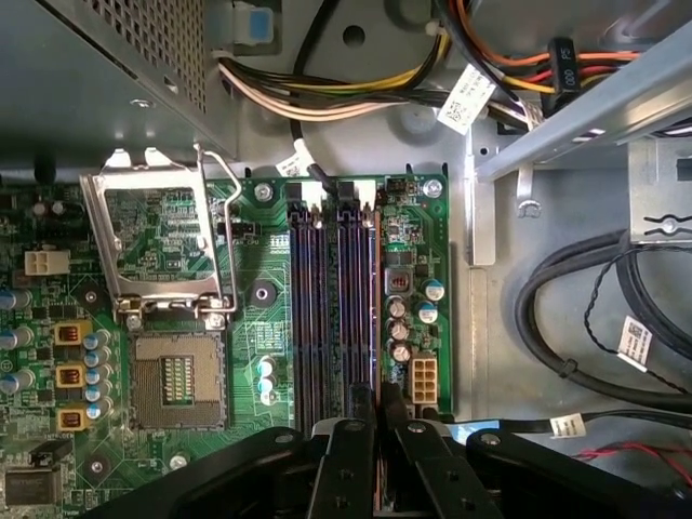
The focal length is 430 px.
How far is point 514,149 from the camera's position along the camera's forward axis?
0.14 m

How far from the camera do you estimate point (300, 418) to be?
0.18 meters

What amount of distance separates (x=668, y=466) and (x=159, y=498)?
22.1cm

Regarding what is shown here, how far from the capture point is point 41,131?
13.9 cm

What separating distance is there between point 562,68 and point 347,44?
0.298 ft

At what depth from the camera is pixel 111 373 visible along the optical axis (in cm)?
18.5

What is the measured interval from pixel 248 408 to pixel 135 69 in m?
0.14

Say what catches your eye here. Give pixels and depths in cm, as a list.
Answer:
- open processor socket [172,380]: 18.5 cm

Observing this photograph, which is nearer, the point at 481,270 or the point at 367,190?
the point at 367,190

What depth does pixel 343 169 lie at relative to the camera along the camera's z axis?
0.19 m

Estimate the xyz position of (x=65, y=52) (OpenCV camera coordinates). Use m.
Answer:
(-0.058, -0.043, 0.087)

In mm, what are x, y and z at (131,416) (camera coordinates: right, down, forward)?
(-94, 66, 184)

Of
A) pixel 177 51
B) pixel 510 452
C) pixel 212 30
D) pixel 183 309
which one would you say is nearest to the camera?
pixel 510 452

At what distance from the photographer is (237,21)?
0.19 metres

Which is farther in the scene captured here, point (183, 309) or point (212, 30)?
point (183, 309)

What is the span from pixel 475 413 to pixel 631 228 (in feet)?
0.35

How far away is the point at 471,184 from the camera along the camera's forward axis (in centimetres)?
18.7

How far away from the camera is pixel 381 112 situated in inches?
7.58
